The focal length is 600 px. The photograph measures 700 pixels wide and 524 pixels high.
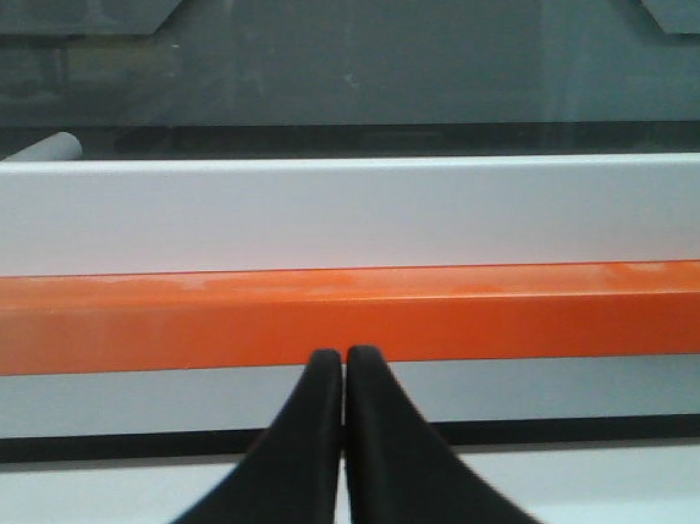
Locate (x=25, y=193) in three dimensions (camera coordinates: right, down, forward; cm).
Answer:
(-10.2, -2.1, 18.8)

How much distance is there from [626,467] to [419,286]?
0.352 feet

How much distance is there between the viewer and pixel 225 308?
7.25 inches

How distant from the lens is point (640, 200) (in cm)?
20.1

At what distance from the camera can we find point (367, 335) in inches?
7.41

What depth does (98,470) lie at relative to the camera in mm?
213

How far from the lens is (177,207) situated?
192mm

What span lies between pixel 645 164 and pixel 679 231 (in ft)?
0.100

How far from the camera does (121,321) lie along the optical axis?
7.24 inches

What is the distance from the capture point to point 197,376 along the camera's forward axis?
8.26 inches

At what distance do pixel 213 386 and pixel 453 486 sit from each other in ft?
0.504

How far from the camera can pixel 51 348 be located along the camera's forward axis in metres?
0.187

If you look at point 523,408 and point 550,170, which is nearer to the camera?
point 550,170

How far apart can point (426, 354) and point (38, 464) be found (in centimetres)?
14.5

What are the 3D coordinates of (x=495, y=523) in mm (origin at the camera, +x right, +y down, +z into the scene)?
(15, 27, 64)

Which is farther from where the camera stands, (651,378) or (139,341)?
(651,378)

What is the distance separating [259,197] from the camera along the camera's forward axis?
193mm

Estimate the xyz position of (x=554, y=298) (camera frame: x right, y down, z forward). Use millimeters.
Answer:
(63, 11, 189)

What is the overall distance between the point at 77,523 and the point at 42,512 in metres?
0.014
